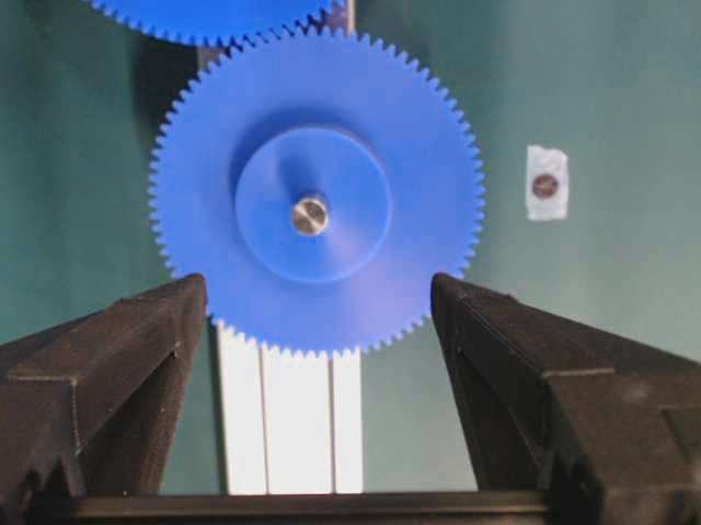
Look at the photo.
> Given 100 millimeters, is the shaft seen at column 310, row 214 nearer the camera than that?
no
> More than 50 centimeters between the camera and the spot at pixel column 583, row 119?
no
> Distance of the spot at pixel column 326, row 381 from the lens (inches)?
12.4
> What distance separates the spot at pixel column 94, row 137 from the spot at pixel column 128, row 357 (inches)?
8.3
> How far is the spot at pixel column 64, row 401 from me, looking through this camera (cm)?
9.6
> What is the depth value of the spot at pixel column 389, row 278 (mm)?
255
